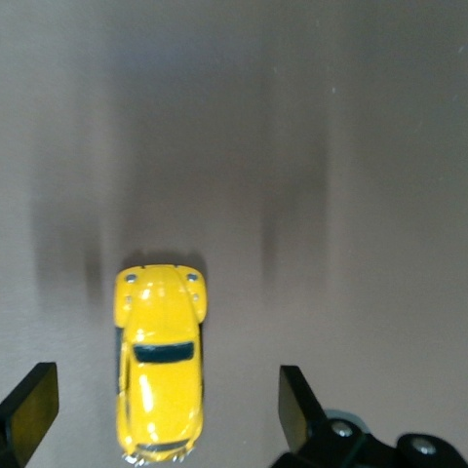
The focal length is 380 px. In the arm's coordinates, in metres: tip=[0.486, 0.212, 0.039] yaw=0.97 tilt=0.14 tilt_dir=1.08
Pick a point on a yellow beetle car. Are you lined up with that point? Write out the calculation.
Yellow beetle car: pixel (160, 299)
Going straight down, the gripper lands at: (169, 359)
Gap right in the image ≈ -0.003 m
Gap up in the image ≈ 0.027 m
Image right, in the arm's axes = (cos(yaw), sin(yaw)) = (cos(0.97), sin(0.97)) = (0.565, 0.825)
Image up, in the arm's axes = (-sin(yaw), cos(yaw)) = (-0.825, 0.565)
Move = gap right × image right + gap up × image up = -0.003 × (0.565, 0.825) + 0.027 × (-0.825, 0.565) = (-0.024, 0.013) m
New position = tip + move = (0.486, 0.212) + (-0.024, 0.013) = (0.462, 0.225) m
Distance to move = √((-0.024)² + 0.013²) = 0.027 m
Lined up (within 0.02 m)? 0.027 ≥ 0.02, so no
